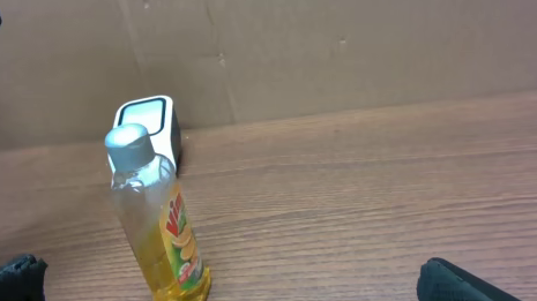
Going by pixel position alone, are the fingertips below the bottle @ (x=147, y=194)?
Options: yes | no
yes
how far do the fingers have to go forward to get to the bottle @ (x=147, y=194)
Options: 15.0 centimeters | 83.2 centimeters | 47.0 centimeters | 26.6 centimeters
15.0 centimeters
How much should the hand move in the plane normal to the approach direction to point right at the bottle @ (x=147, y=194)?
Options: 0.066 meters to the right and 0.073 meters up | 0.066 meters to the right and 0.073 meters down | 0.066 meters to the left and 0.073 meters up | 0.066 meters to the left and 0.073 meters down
0.066 meters to the left and 0.073 meters down
